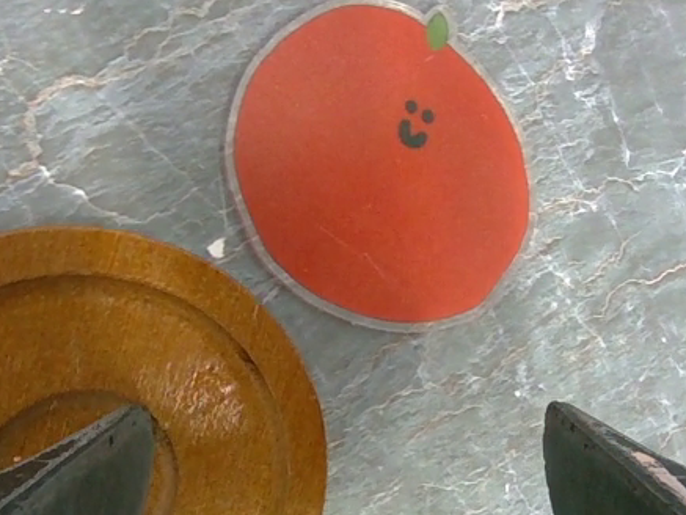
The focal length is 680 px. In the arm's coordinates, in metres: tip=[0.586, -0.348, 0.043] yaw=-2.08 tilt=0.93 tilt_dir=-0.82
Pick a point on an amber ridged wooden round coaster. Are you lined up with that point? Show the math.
Amber ridged wooden round coaster: pixel (57, 322)
Spot straight below the gripper: (322, 409)
Error right in the picture ≈ -0.057 m
Error up in the picture ≈ 0.021 m
Picture right, in the arm's axes = (cos(yaw), sin(yaw)) = (cos(-2.08), sin(-2.08)) = (-0.487, -0.873)
Picture up, in the arm's axes = (-sin(yaw), cos(yaw)) = (0.873, -0.487)
Move = error right · picture right + error up · picture up = -0.057 · (-0.487, -0.873) + 0.021 · (0.873, -0.487) = (0.046, 0.040) m
Target = tip + move = (0.586, -0.348) + (0.046, 0.040) = (0.632, -0.308) m
Length of the move = √(0.046² + 0.040²) = 0.061 m
Lined up (within 0.02 m)? 0.061 ≥ 0.02, so no
